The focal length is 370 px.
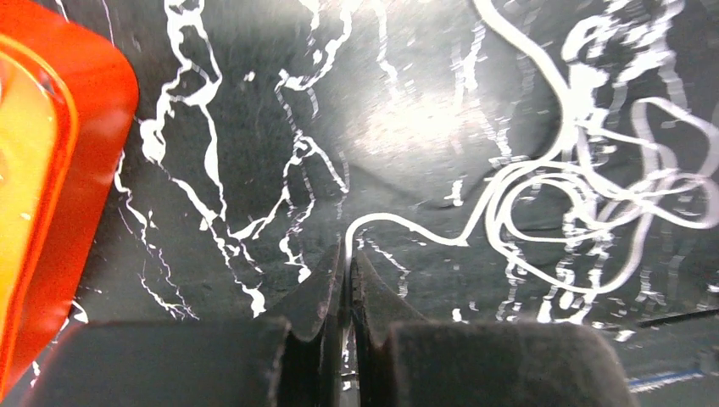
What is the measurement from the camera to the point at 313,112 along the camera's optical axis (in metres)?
0.18

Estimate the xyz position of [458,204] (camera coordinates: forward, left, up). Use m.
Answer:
(0.212, -0.061, 0.001)

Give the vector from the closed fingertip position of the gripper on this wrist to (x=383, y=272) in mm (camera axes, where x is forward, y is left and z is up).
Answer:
(78, -21, -23)

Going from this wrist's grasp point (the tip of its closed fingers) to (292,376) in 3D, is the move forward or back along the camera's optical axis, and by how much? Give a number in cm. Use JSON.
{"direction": "back", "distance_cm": 10.9}

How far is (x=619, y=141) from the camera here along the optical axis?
0.676 feet

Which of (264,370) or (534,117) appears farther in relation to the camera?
(534,117)

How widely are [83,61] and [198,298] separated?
0.459ft

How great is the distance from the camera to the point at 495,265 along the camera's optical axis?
0.774 feet

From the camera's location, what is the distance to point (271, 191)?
19.5 centimetres

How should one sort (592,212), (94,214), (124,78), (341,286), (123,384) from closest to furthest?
(123,384), (341,286), (124,78), (94,214), (592,212)

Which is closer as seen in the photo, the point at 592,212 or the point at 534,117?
the point at 534,117

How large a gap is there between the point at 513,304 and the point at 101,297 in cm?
26.2

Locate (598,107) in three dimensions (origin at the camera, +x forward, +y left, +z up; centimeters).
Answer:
(19.5, -13.2, 5.4)

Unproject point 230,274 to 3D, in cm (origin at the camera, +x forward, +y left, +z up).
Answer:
(21.5, 7.2, -3.9)

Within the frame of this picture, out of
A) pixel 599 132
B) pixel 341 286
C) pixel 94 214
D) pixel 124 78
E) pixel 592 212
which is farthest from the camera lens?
pixel 592 212

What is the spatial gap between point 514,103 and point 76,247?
0.23 metres

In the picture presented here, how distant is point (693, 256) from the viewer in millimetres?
253

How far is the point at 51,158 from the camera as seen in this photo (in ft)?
0.39

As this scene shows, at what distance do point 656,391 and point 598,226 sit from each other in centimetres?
20.7

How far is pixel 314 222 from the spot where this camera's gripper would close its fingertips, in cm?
6.1

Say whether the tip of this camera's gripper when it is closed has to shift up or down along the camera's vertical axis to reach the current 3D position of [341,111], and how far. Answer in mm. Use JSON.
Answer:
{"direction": "up", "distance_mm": 65}

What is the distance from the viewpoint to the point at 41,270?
0.15m

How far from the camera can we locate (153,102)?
16.9 centimetres

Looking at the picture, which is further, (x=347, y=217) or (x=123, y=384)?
(x=347, y=217)

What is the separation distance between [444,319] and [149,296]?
0.619ft

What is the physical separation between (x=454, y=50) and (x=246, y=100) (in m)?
0.10

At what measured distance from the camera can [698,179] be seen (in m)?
0.22
